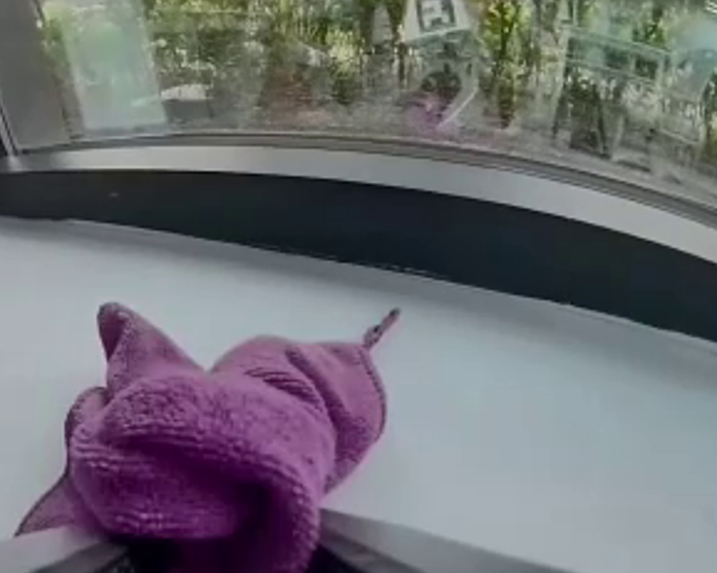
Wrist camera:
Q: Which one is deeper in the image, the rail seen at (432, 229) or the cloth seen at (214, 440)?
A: The rail is the farther one.
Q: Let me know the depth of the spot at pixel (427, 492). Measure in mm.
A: It's roughly 127 mm from the lens.
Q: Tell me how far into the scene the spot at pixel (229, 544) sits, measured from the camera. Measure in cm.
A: It's about 6.7 cm away.
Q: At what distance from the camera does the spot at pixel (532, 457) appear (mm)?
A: 140 mm, roughly.
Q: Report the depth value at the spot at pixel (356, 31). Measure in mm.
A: The spot at pixel (356, 31) sits about 244 mm away.
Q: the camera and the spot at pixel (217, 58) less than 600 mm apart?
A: Yes
